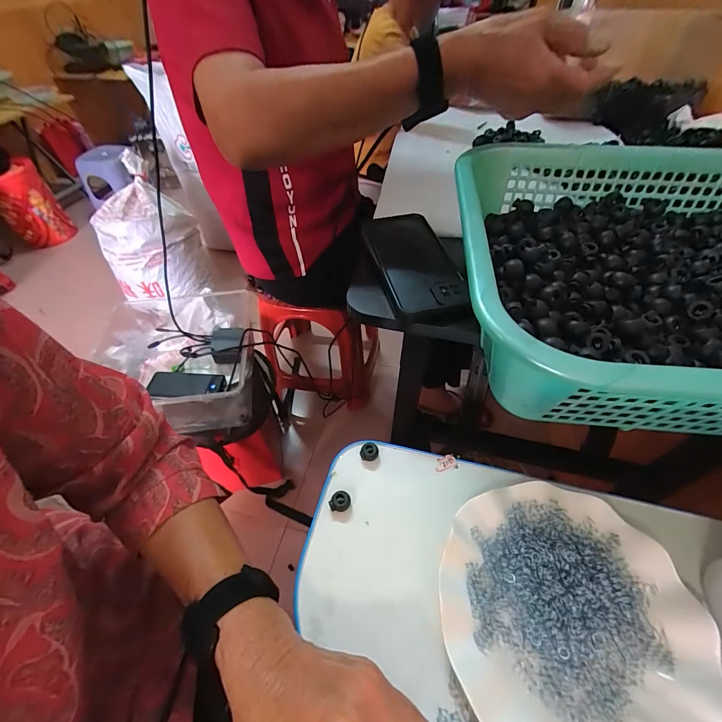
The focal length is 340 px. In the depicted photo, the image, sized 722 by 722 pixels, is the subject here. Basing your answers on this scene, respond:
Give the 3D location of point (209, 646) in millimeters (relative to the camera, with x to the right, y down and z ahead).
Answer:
(-101, 190, 229)

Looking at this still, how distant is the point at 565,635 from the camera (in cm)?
24.2

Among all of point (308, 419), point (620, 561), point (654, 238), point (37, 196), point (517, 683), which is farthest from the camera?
point (37, 196)

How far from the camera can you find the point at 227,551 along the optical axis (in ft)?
0.877

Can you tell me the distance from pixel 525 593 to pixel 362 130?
1.475 ft

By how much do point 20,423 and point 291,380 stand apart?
2.861ft

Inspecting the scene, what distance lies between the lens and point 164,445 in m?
0.313

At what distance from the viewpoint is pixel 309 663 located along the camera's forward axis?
210 millimetres

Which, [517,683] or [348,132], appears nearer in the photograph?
[517,683]

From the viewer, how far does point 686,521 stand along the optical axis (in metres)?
0.306

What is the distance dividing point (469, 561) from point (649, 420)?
16.6 cm

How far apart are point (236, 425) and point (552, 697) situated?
0.638 metres

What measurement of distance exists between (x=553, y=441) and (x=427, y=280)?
1.015ft

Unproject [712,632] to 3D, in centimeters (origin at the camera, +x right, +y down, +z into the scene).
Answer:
(24.3, 18.8, 23.8)

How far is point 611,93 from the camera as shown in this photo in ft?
2.089

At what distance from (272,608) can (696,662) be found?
293mm

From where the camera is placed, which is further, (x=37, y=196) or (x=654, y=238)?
(x=37, y=196)

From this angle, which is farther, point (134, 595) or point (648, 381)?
point (134, 595)

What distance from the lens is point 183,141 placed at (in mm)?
1299

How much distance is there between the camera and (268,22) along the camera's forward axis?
18.23 inches

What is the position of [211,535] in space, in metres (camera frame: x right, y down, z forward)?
(-0.119, 0.139, 0.274)

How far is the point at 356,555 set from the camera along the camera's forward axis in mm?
297

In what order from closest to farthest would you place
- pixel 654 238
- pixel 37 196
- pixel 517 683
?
1. pixel 517 683
2. pixel 654 238
3. pixel 37 196
